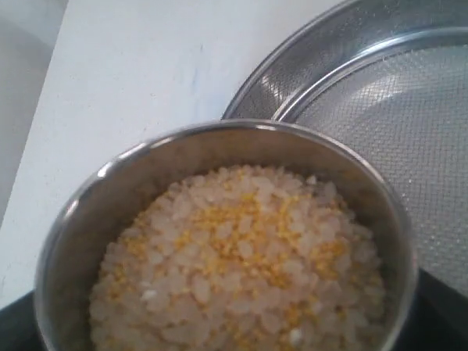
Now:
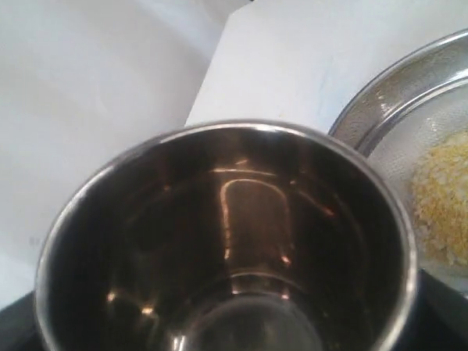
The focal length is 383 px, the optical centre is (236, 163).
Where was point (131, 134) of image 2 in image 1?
out of view
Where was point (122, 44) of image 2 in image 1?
out of view
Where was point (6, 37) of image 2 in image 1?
out of view
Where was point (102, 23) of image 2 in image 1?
out of view
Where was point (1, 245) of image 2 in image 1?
out of view
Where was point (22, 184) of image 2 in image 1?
out of view
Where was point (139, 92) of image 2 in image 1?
out of view
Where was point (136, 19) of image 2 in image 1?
out of view
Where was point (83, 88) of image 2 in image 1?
out of view
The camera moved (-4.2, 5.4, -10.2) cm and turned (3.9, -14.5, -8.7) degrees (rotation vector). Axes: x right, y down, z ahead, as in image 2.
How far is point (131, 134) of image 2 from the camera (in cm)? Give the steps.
In image 1: out of view, so can't triangulate
Depth by eye ≈ 61.4 cm
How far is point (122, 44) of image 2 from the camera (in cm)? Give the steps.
In image 1: out of view, so can't triangulate
Depth by eye ≈ 60.7 cm
